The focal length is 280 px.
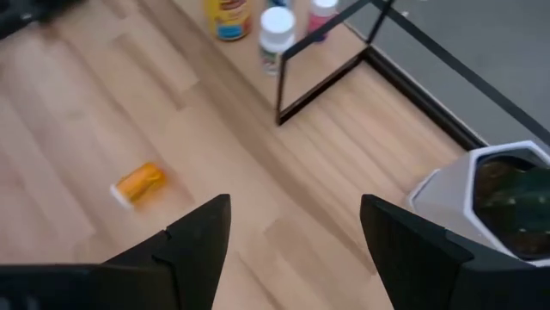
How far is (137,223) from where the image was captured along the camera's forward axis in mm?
416

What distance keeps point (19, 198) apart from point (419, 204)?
1.961 feet

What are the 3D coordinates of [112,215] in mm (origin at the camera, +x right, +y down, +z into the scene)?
(-242, 89, 419)

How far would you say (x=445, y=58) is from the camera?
154.5 cm

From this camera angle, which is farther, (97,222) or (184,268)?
(97,222)

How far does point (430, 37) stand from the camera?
158.7cm

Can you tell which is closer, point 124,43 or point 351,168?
point 351,168

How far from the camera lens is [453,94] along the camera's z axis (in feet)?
4.85

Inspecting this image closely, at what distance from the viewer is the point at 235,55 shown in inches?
18.09

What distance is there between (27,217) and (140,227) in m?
0.17

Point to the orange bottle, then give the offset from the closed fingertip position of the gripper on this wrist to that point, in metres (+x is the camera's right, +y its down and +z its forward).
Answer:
[138,184], offset (-0.202, 0.021, 0.289)

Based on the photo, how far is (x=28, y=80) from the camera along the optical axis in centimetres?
48.8

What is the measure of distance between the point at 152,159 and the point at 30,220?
19.5 cm

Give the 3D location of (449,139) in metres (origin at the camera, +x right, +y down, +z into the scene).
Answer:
(0.301, -0.029, 0.470)

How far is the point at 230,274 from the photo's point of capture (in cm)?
39.8

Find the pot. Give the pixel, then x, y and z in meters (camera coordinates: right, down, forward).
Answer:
(481, 189), at (0.245, 0.038, 0.323)

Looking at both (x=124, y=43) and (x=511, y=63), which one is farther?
(x=511, y=63)

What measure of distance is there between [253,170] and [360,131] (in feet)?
0.63

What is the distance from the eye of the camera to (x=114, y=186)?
0.39m
